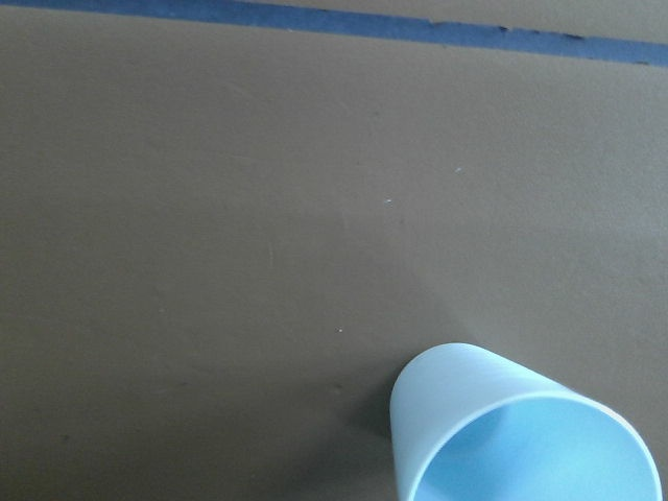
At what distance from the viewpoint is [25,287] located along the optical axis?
8.06 inches

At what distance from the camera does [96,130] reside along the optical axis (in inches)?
7.92

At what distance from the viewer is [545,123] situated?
21.3 cm

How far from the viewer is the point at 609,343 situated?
22.3cm

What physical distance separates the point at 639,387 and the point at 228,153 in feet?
0.708

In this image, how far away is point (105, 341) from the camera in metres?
0.209

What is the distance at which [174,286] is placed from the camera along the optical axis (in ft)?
0.685

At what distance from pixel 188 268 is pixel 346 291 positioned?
6.9 cm

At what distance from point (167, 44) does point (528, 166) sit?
6.39 inches

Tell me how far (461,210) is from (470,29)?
77 mm

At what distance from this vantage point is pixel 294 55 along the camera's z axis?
0.204 m

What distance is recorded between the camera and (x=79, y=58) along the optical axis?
0.199 meters

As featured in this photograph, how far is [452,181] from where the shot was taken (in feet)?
0.697

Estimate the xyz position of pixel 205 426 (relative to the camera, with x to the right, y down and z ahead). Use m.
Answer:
(-0.057, 0.077, 0.215)

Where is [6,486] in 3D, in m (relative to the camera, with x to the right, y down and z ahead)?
(-0.144, 0.103, 0.211)

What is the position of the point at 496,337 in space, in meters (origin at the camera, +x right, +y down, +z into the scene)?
(0.073, 0.038, 0.220)

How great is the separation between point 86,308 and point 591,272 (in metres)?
0.223

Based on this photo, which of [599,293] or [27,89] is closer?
[27,89]

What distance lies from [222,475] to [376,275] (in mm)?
113
